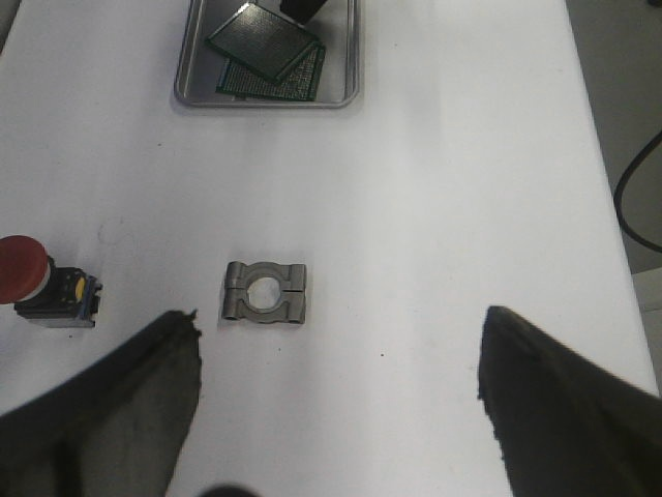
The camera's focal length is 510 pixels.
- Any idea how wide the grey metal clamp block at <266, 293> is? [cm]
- About 5.1 cm
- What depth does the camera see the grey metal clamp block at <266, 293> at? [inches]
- About 13.3 in
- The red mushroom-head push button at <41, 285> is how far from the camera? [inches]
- About 11.1 in
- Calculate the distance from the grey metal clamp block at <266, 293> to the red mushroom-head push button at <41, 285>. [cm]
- About 12.9 cm
